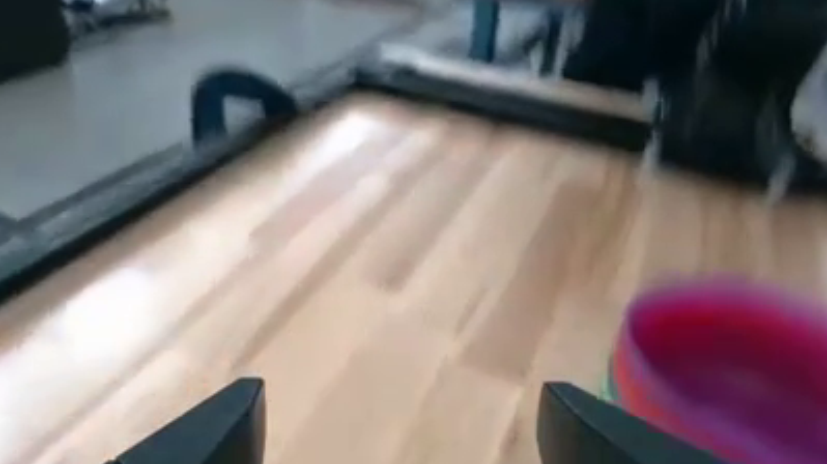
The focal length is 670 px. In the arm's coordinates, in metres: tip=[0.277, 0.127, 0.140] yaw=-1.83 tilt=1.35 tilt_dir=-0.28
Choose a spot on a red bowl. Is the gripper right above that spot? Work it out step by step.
Red bowl: pixel (747, 371)
Going straight down, the gripper lands: below the image
Offset right in the image ≈ 0.176 m
Offset up in the image ≈ 0.155 m
Image right, in the arm's axes = (cos(yaw), sin(yaw)) = (cos(-1.83), sin(-1.83)) = (-0.256, -0.967)
Image up, in the arm's axes = (-sin(yaw), cos(yaw)) = (0.967, -0.256)
Move = offset right * image right + offset up * image up = 0.176 * (-0.256, -0.967) + 0.155 * (0.967, -0.256) = (0.105, -0.210) m
Goal = tip + move = (0.277, 0.127) + (0.105, -0.210) = (0.382, -0.083) m
Distance to move = sqrt(0.105^2 + (-0.210)^2) = 0.235 m
Lined up (within 0.02 m)? 0.235 >= 0.02, so no
